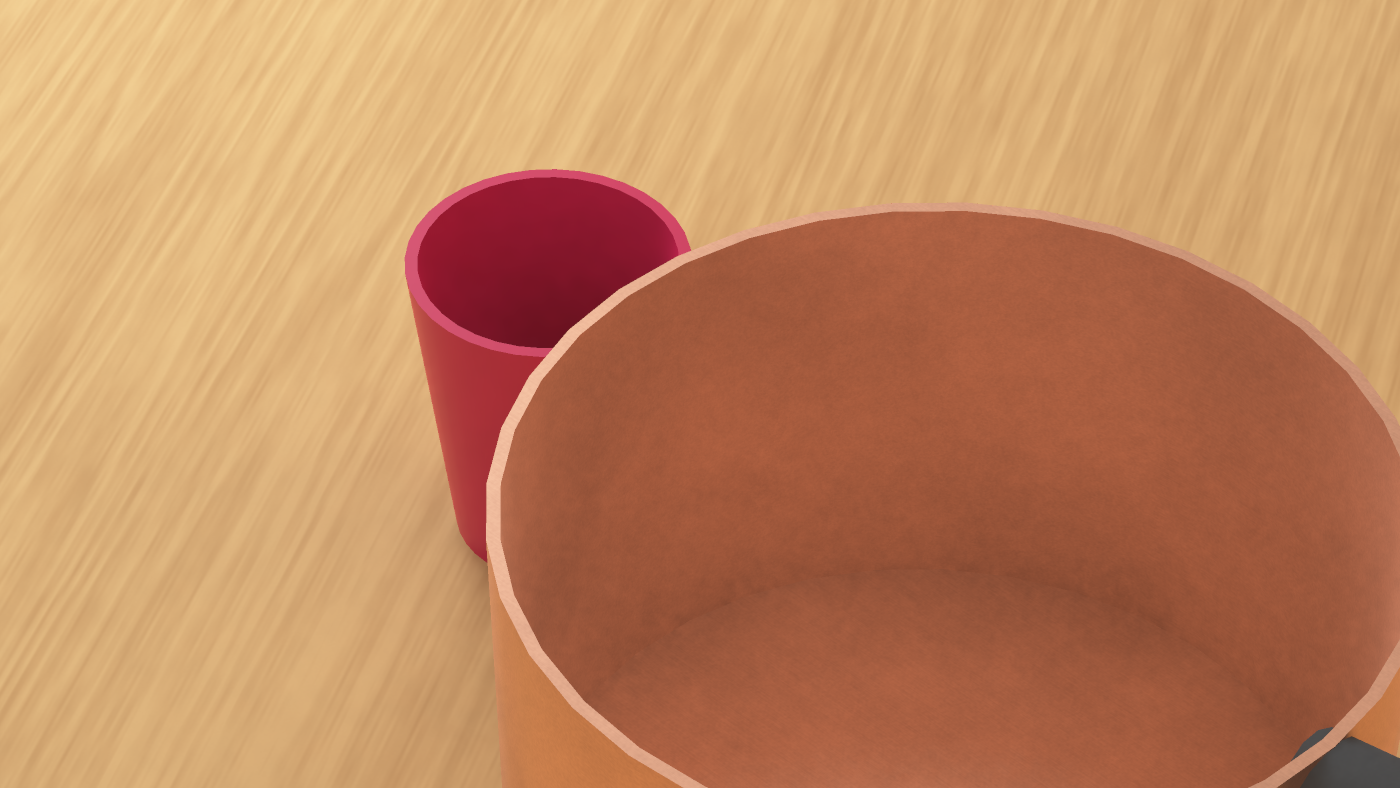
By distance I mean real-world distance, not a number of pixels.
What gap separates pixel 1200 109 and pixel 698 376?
0.255 m

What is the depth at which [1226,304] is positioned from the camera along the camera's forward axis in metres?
1.029

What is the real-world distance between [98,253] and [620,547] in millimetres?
210

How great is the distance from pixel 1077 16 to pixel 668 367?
0.284 metres

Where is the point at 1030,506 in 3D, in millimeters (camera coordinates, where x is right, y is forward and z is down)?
(79, 1096, 27)

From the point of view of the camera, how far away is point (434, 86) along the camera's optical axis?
49.50 inches

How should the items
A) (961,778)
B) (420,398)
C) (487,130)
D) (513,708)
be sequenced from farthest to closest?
1. (487,130)
2. (420,398)
3. (961,778)
4. (513,708)

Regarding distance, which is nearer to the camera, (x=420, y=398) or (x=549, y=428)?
(x=549, y=428)

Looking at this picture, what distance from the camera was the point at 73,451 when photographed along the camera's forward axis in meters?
1.148

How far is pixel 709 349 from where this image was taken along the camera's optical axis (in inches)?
41.28

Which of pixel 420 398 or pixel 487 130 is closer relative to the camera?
pixel 420 398

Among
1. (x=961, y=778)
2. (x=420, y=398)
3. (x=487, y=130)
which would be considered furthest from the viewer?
(x=487, y=130)

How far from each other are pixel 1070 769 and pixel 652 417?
0.128 meters

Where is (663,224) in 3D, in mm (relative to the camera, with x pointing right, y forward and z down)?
(-9, 1090, -40)

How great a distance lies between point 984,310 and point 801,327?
0.140ft

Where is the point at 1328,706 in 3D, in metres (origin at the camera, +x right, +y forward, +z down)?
(0.144, 1.052, 0.072)

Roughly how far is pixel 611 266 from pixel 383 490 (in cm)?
8.4

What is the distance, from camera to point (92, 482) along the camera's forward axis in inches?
44.87

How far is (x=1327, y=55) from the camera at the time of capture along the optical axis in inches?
50.07

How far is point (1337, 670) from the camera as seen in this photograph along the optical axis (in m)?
1.043

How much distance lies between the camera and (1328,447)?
1.020 metres

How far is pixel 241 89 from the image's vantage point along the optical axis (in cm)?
125.5
